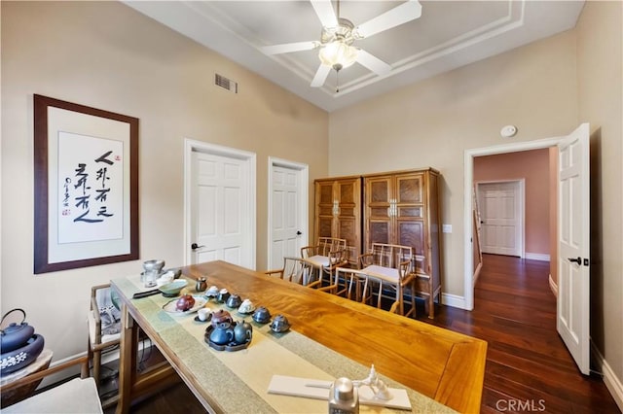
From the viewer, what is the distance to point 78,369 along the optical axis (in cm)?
199

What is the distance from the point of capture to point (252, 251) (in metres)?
3.35

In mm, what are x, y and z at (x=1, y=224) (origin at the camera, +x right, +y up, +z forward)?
(-2228, -129, 1681)

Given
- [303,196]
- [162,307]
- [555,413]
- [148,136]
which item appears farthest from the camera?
[303,196]

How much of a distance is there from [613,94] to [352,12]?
7.53ft

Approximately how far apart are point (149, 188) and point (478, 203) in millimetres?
7556

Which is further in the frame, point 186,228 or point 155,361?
point 186,228

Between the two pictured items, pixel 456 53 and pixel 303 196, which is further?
pixel 303 196

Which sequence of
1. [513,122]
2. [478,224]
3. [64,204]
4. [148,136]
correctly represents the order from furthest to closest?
[478,224], [513,122], [148,136], [64,204]

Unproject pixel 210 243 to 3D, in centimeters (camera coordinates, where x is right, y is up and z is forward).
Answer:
(-129, -47, 299)

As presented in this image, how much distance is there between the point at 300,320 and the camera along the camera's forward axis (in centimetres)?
114

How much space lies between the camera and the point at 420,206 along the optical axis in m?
3.02

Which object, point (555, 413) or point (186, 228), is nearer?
point (555, 413)

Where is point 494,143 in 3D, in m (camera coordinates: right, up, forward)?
(2.34, 0.81, 2.98)

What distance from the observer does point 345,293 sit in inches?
137

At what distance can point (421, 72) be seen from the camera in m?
3.37

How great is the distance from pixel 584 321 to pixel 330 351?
7.80ft

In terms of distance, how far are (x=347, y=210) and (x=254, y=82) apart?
93.1 inches

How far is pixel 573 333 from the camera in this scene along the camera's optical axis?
2.06 meters

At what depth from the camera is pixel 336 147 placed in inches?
182

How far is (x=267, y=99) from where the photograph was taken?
11.7 ft

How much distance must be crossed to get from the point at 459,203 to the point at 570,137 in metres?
1.26

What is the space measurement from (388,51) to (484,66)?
1.27 m
